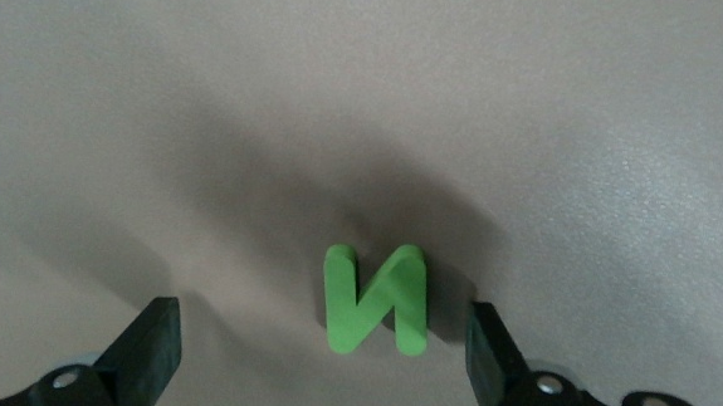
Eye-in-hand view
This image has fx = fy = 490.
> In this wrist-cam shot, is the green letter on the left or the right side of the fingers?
Right
